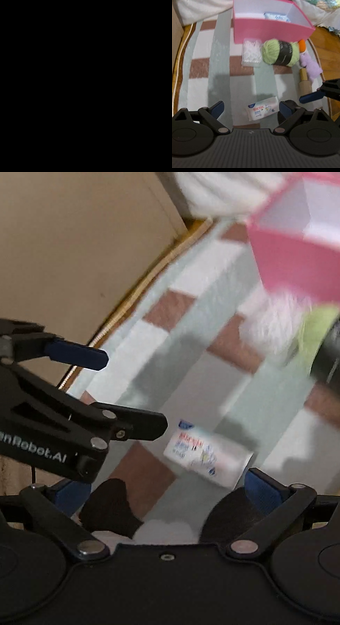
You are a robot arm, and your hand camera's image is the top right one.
Depth of point 308,94 from the viewer (cm)? Roughly is fine.
About 16 cm
How far is the cardboard tube near 305,82 from where the picture was taken (cm)? Roughly is fine.
About 27 cm
Next, the distance between the white tissue packet near 263,108 and the blue-white packet near 277,17. [cm] Roughly is fine.
About 40 cm
